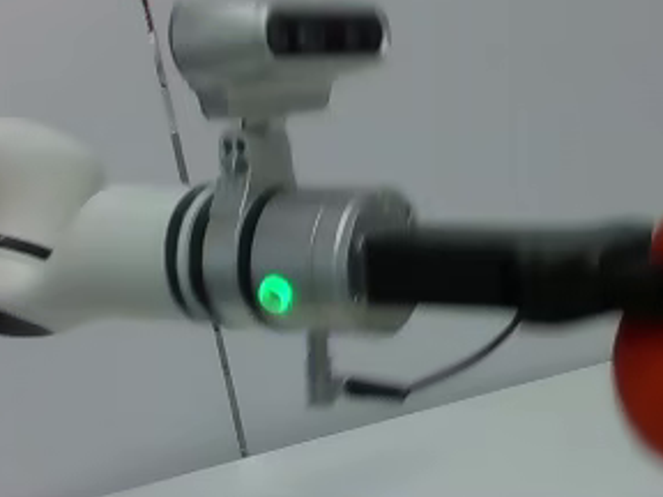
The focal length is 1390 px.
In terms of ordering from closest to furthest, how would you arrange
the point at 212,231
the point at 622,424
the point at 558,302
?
the point at 558,302 → the point at 212,231 → the point at 622,424

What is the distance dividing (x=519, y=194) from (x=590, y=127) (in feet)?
0.214

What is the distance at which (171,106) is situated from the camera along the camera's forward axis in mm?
846

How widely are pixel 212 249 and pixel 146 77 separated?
340 millimetres

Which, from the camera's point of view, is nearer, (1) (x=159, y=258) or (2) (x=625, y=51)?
(1) (x=159, y=258)

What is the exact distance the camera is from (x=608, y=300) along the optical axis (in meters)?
0.449

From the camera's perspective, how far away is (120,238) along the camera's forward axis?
547mm

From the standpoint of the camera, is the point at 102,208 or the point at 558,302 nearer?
the point at 558,302

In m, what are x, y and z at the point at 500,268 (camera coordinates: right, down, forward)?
(0.057, 0.007, 0.467)

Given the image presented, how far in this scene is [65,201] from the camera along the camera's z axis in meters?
0.568

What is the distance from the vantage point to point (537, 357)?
3.079 feet

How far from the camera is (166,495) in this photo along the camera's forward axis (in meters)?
0.842

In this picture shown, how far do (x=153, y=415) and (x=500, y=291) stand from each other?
45.0 cm

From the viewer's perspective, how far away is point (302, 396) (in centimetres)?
90.3

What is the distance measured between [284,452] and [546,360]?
0.628 ft

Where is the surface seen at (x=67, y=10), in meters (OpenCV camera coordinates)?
(-0.151, -0.137, 0.826)

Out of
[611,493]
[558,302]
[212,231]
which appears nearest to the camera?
[558,302]

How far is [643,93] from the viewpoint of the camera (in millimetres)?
915

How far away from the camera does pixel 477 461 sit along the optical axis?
2.600 feet

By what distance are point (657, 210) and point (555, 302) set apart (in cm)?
49.6

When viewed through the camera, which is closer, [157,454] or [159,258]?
[159,258]

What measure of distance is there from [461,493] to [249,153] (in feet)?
0.960

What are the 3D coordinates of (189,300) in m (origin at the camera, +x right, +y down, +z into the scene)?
(-0.054, 0.020, 0.536)
